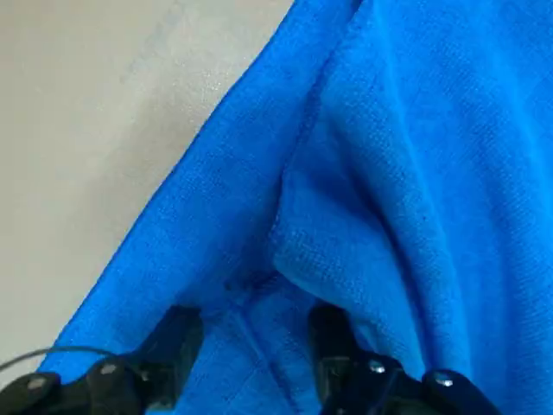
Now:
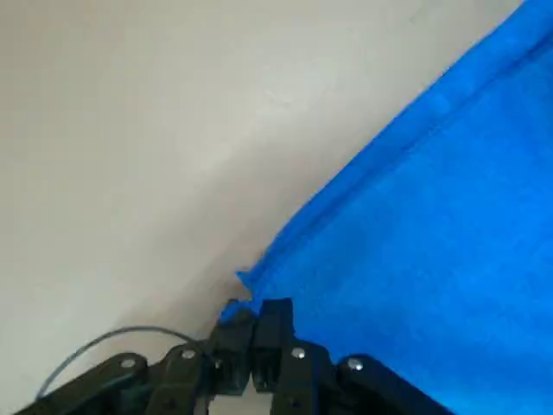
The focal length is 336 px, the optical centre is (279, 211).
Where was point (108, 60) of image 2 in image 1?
out of view
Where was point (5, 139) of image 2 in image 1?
out of view
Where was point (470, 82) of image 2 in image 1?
[232, 143]
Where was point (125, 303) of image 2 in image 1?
out of view
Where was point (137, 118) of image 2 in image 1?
out of view
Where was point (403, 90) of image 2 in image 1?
[150, 166]
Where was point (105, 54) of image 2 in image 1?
out of view
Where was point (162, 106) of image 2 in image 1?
out of view
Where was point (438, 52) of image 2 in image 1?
[183, 108]
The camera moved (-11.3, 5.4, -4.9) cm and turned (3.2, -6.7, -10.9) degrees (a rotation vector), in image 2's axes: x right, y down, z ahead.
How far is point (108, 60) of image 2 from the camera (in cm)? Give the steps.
Same point in image 1: out of view, so can't triangulate
Depth: about 21.1 cm
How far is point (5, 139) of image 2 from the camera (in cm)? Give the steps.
Same point in image 1: out of view, so can't triangulate
Depth: about 22.1 cm
